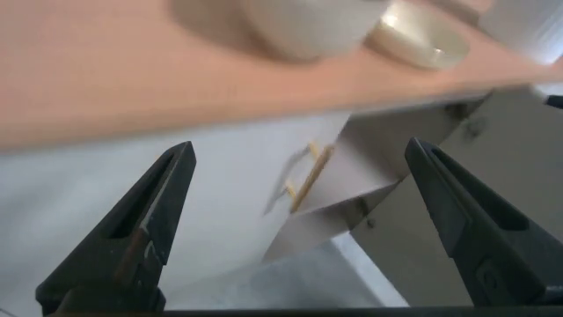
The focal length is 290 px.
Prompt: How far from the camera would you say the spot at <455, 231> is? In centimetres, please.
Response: 9.0 cm

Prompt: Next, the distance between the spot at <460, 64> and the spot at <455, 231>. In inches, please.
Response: 17.3 in

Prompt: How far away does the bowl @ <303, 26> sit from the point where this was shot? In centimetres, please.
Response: 22.5 cm

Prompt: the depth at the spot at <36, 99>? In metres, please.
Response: 0.156 m

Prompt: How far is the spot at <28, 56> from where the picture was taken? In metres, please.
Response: 0.176 m

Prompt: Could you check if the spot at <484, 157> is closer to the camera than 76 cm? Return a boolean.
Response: true

